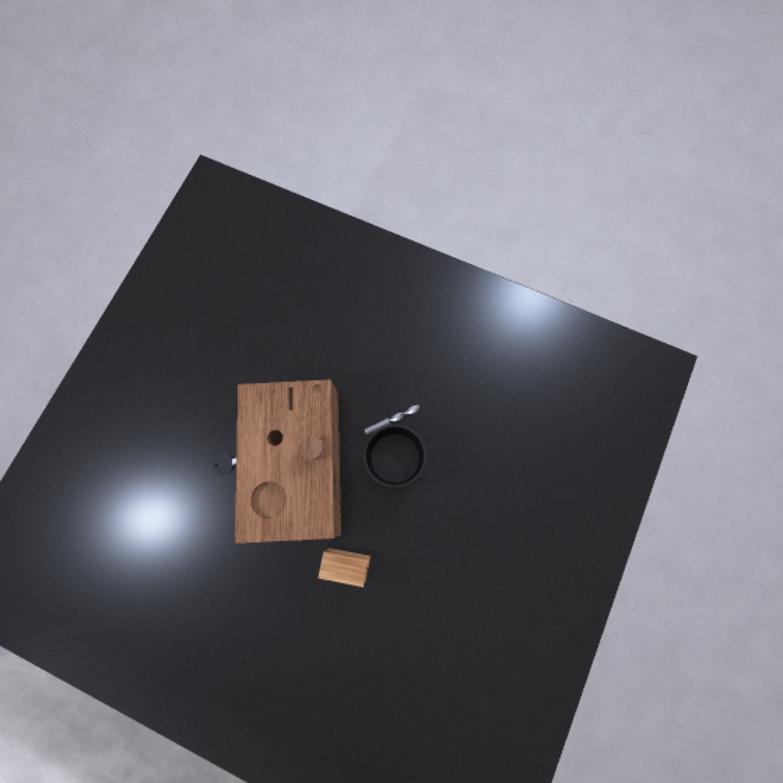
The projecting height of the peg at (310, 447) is 2.3 cm.
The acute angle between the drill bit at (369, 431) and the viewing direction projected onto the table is 69 deg.
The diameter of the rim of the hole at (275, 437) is 2.0 cm.
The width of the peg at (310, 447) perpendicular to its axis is 2.7 cm.
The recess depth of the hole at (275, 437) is 2.6 cm.
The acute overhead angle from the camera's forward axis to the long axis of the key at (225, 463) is 83 deg.
